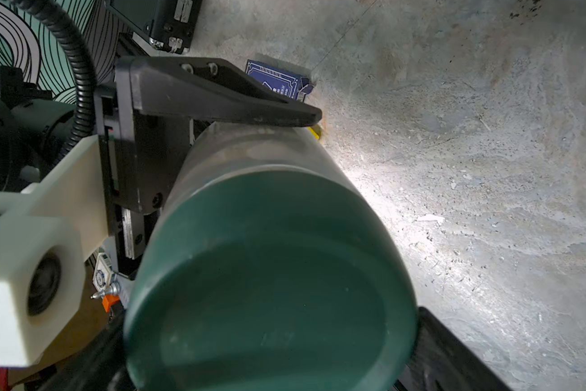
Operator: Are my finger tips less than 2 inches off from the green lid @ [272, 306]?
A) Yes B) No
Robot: A
